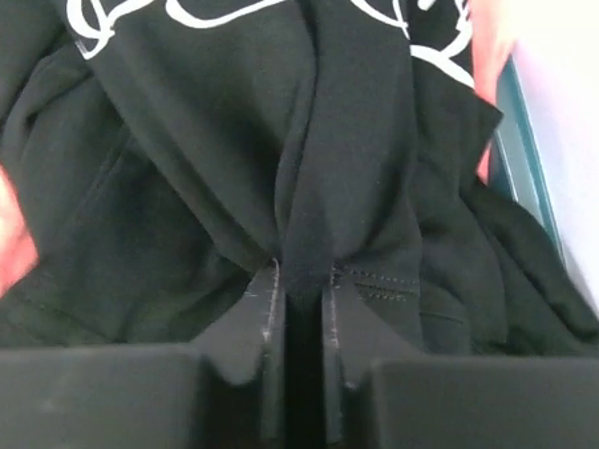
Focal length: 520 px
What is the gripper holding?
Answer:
The gripper is pinching a fold of black fabric.
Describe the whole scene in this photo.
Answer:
A close-up shows a bunched-up black garment with white line markings near the top, pinched between gripper fingers at the bottom. Coral-coloured material shows at the left and upper right. A teal edge runs down the right side, with a pale surface beyond it.
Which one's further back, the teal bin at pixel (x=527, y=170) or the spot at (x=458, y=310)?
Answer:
the teal bin at pixel (x=527, y=170)
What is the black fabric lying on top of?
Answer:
The black fabric is lying over coral-coloured material.
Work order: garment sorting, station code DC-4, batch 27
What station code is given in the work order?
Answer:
DC-4
